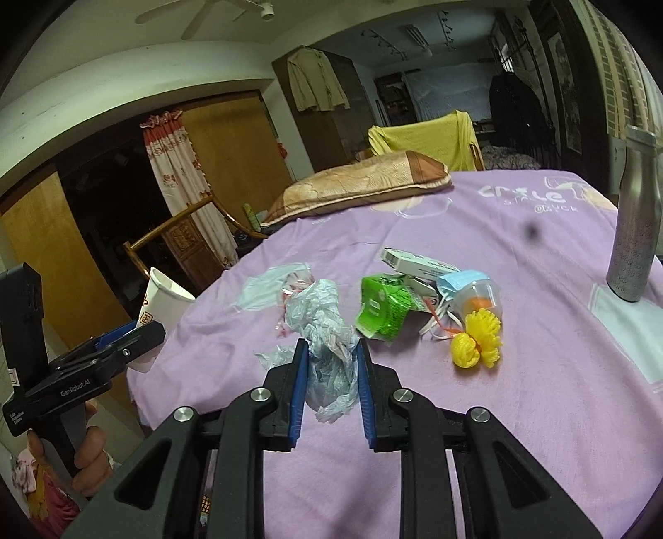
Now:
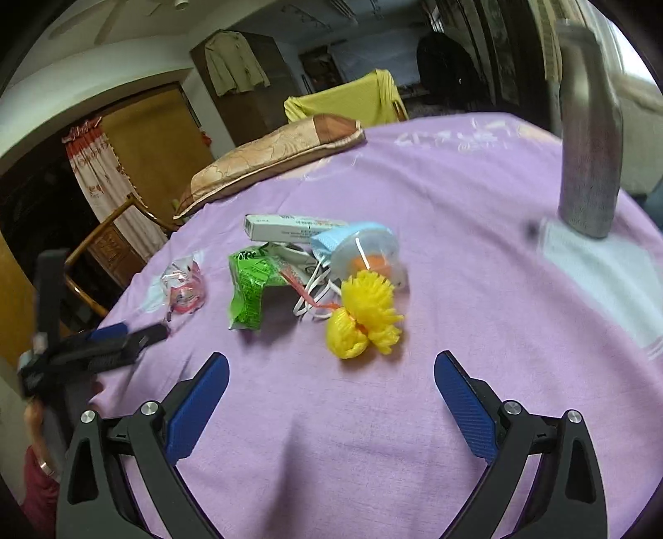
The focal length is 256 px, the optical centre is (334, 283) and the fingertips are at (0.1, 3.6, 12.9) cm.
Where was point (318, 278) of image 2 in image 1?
[441, 308]
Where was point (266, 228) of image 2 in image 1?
[408, 264]
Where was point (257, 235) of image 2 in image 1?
[403, 268]
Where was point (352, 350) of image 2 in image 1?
[470, 362]
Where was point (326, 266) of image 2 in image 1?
[448, 300]
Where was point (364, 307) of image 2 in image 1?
[485, 333]
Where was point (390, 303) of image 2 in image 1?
[497, 333]
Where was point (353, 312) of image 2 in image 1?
[476, 336]
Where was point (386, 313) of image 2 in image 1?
[495, 339]
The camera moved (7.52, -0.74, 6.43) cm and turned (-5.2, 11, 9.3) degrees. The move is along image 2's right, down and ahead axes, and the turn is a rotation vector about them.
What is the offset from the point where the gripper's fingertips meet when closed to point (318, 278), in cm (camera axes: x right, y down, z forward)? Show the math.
Same point in image 1: (441, 308)
Lens distortion: too large to triangulate
Depth by eye ≈ 19.9 cm
Right of the camera = (x − centre x) × depth ÷ focal length = (318 − 334) × 19.9 ÷ 256 = -1.2 cm
Down from the camera = (y − centre y) × depth ÷ focal length = (278 − 283) × 19.9 ÷ 256 = -0.4 cm
From the fingertips = (right, down, depth) − fingertips = (-1.2, -0.4, 19.9) − (0.1, 3.6, 12.9) = (-1.3, -4.0, 7.0) cm
Between the fingers? no
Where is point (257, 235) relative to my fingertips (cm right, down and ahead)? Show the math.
Same point in image 1: (403, 268)
Lens distortion: small
Corrected for the turn = (403, 268) rotated by (5.2, -11, -9.3) degrees = (348, 239)
Disparity in x = 348 − 257 = 91 px
Pixels from centre = 348 − 334 = 14 px
Depth = (focal length × move right − pixels from centre × move ahead) ÷ disparity = (256 × 7.52 − 14 × 6.43) ÷ 91 = (1925.12 − 90.02) ÷ 91 = 1835.1 ÷ 91 = 20.2 cm
Right of the camera ≈ -6.3 cm
Down from the camera ≈ -4.0 cm
From the fingertips = (right, down, depth) − fingertips = (-6.3, -4.0, 20.2) − (0.1, 3.6, 12.9) = (-6.4, -7.6, 7.3) cm
Between the fingers? no
